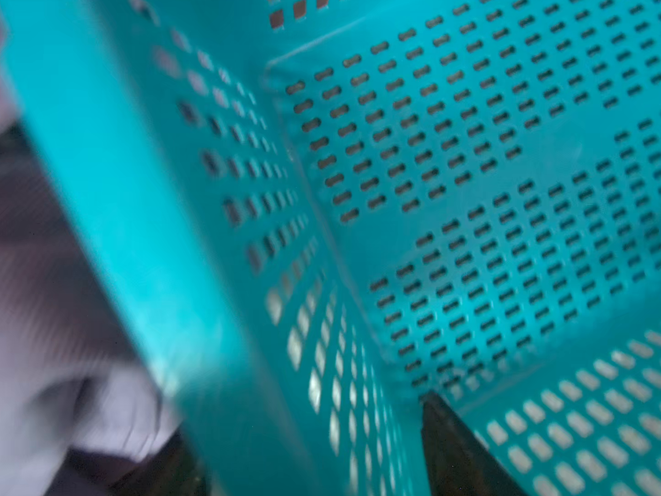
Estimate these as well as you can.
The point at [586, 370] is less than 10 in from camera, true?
yes
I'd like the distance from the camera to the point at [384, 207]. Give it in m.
about 0.158 m
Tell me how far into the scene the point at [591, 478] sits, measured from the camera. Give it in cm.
about 13.2 cm
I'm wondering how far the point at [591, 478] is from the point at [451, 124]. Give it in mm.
about 155 mm
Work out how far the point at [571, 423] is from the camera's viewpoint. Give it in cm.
about 15.0 cm
